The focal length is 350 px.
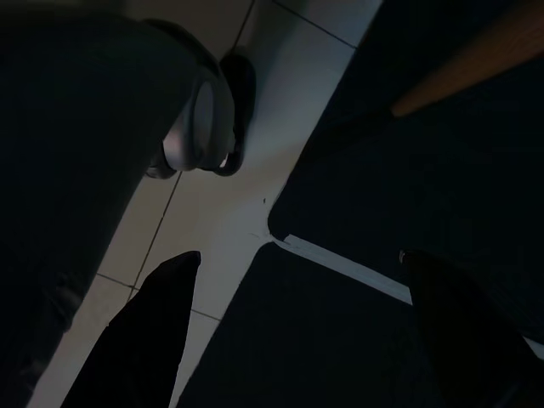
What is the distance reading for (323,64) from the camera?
570mm

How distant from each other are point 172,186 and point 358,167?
0.341 metres

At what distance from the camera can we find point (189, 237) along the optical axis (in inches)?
25.90

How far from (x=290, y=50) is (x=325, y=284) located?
17.55 inches

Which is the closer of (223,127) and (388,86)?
(223,127)

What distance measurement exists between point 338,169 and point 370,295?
28.0cm

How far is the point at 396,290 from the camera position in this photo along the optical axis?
27.87 inches

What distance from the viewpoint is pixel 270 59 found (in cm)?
56.5

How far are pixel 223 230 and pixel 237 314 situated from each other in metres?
0.191

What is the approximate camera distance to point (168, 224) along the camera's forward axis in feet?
2.132

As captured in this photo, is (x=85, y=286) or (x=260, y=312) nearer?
(x=85, y=286)

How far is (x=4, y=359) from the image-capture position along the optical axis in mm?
99

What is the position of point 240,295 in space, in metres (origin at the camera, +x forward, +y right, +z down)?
(0.702, -0.064, 0.202)

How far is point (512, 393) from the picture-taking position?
6.8 cm

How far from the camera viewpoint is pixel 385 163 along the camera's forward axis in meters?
0.627

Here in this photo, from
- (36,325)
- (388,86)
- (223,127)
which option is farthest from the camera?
(388,86)

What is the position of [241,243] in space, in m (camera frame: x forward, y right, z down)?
(0.664, -0.059, 0.090)

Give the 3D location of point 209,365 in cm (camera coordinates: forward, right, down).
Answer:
(75.1, -13.8, 37.1)

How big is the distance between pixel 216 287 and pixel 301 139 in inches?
13.35

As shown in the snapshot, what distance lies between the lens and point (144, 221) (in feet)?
2.124

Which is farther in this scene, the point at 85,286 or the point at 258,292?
the point at 258,292

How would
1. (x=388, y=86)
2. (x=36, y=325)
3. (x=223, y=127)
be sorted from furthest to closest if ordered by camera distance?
(x=388, y=86), (x=223, y=127), (x=36, y=325)

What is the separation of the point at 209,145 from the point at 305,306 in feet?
1.701
